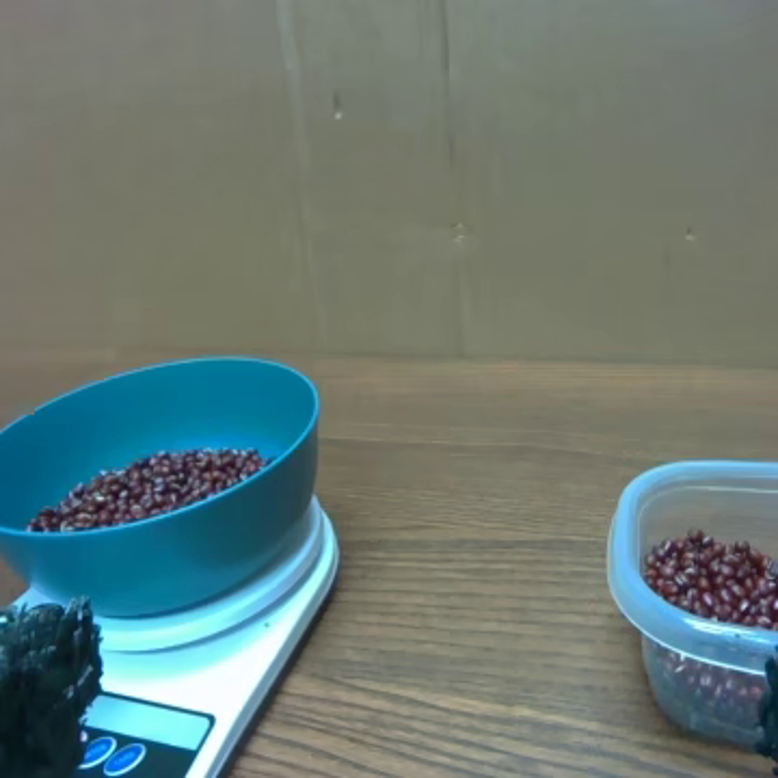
Relative to where the hand is now, is the bowl at (150, 565) left or right? Answer: left
For this image, determine the depth of the scale at (197, 660). Use cm. Answer: about 31.1 cm
is the scale at (197, 660) left of the jaws
Answer yes or no. Answer: yes
Tell me whether the scale at (197, 660) is above or below the gripper axis in the wrist view, and how far. Use cm. Answer: down: 16.9 cm
how far do I still have to push forward to be even with the bowl at (150, 565)
Use cm. Answer: about 15.5 cm
